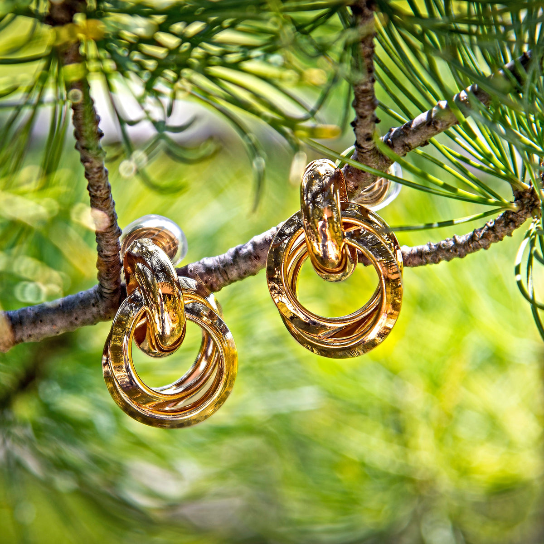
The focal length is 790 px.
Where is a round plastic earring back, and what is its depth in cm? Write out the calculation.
Pixel: (157, 235)
Endpoints: (125, 226), (187, 245)
Size in the image = √((187 − 125)² + (245 − 226)²) = 65 px
Actual size ≈ 1.3 cm
Distance = focal length × actual size ÷ size in the image = 790 × 1.3 ÷ 65 = 15.8 cm
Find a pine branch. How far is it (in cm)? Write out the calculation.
Pixel: (90, 163)
Endpoints: (65, 2), (114, 313)
Size in the image = √((114 − 65)² + (313 − 2)²) = 315 px
Actual size ≈ 5.6 cm
Distance = focal length × actual size ÷ size in the image = 790 × 5.6 ÷ 315 = 14.0 cm
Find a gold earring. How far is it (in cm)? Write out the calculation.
Pixel: (166, 331)
Endpoints: (148, 217), (180, 426)
Size in the image = √((180 − 148)² + (426 − 217)²) = 211 px
Actual size ≈ 3.9 cm
Distance = focal length × actual size ÷ size in the image = 790 × 3.9 ÷ 211 = 14.6 cm
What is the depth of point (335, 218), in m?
0.14
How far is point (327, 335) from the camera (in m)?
0.15
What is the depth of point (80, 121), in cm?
13.4
